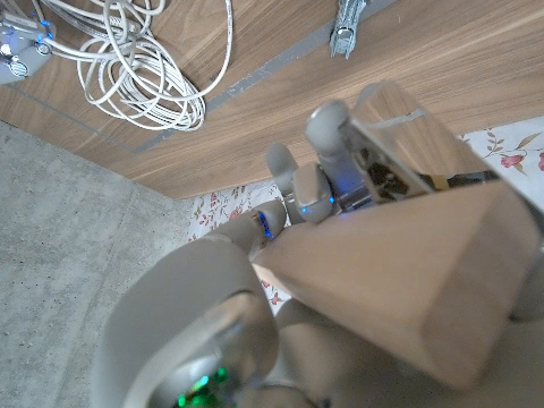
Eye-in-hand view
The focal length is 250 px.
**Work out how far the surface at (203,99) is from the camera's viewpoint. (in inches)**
Approximately 18.9 in.

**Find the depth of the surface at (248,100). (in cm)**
Approximately 45.8 cm.

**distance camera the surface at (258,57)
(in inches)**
Approximately 14.7 in.

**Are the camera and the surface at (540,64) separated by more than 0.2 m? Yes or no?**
Yes.

